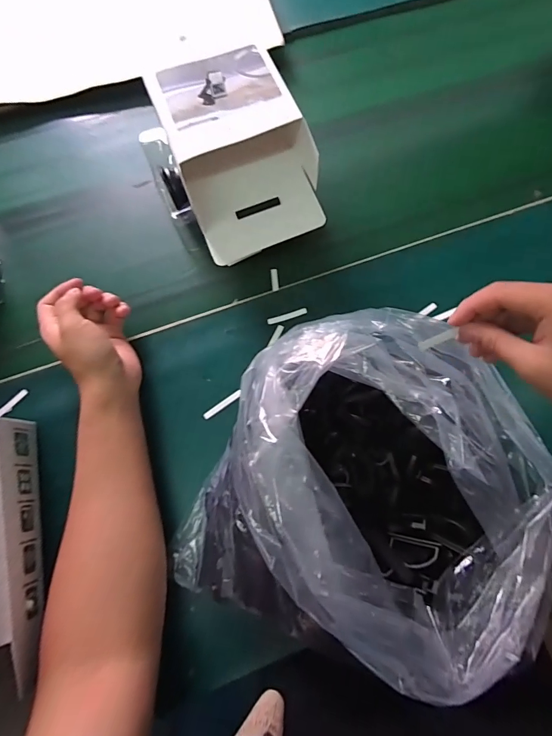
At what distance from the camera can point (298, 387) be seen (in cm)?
32.4

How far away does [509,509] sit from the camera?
12.05 inches

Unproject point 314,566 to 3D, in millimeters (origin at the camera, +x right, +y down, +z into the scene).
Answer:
(28, 123, 275)

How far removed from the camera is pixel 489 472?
316 mm

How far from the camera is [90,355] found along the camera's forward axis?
392mm

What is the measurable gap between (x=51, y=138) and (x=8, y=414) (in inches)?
15.06

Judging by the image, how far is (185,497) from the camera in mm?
425

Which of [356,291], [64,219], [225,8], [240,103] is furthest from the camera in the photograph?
[225,8]

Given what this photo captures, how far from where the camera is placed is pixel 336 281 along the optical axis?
466 millimetres

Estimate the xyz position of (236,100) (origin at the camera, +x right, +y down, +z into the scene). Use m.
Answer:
(-0.039, -0.279, 0.381)

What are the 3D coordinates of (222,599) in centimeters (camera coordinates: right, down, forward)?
(-4.1, 19.5, 38.6)

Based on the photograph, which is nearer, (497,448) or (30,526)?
(497,448)

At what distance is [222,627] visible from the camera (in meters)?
0.415

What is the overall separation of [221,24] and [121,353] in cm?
60.2

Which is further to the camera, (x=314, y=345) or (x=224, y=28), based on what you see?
(x=224, y=28)

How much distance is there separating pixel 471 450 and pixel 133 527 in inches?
11.71

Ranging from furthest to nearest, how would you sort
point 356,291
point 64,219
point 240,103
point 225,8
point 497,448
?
point 225,8, point 64,219, point 356,291, point 240,103, point 497,448

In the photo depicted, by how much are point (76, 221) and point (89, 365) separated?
0.259 m

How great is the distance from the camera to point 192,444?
1.435 feet

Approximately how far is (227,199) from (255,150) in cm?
5.9

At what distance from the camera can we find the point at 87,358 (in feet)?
1.285

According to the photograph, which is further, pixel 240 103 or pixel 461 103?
pixel 461 103

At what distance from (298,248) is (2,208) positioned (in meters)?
0.394
